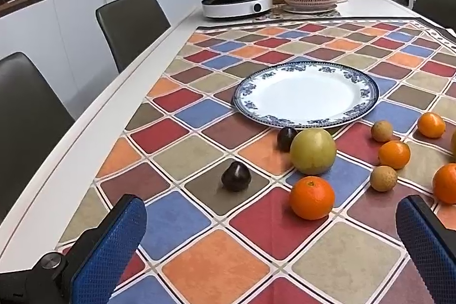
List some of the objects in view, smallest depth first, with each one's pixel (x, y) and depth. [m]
1. dark purple fruit: [237, 177], 0.293 m
2. dark purple fruit: [286, 136], 0.347 m
3. blue white oval plate: [297, 94], 0.467 m

